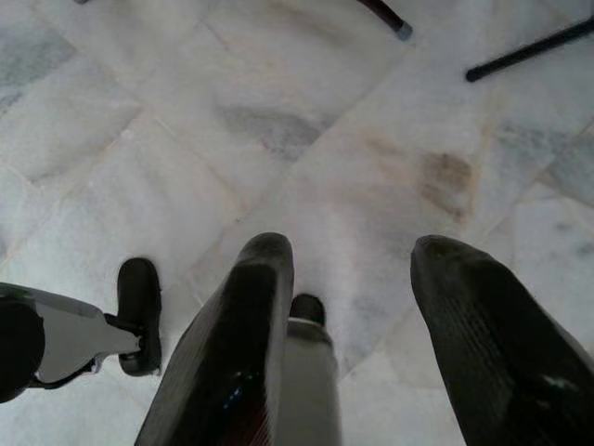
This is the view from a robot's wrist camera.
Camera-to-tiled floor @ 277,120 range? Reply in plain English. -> It's about 0.681 m away.
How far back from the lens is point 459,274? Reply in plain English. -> Its depth is about 0.073 m.
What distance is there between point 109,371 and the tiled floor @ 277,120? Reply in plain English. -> That's roughly 0.533 m.
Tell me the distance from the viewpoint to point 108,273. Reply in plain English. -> Looks like 0.666 m.
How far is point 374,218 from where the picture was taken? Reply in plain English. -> Estimated at 0.654 m.
